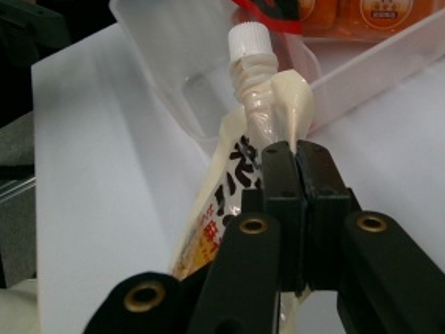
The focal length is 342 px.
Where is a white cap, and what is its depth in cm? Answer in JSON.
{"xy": [248, 38], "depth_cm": 16.6}
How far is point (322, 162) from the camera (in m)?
0.10
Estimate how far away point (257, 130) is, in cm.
14.6
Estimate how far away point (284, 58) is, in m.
0.20
